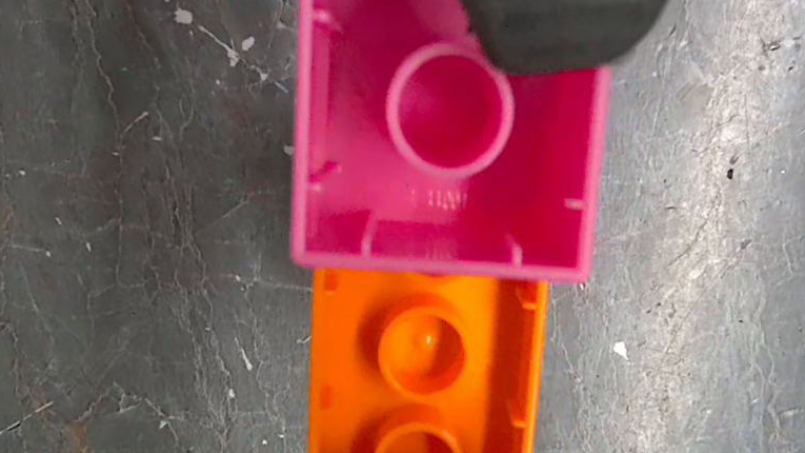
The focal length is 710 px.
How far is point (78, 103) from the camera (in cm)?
21.5
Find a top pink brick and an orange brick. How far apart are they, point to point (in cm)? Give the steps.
Top pink brick: pixel (448, 155), depth ≈ 7.9 cm
Orange brick: pixel (427, 349), depth ≈ 9.4 cm
Difference across the image ≈ 2.2 cm
Depth difference = 9.4 − 7.9 = 1.5 cm
Total distance = √(difference across the image² + depth difference²) = √(2.2² + 1.5²) = 2.7 cm
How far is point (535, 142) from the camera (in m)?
0.08
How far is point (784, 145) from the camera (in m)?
0.22
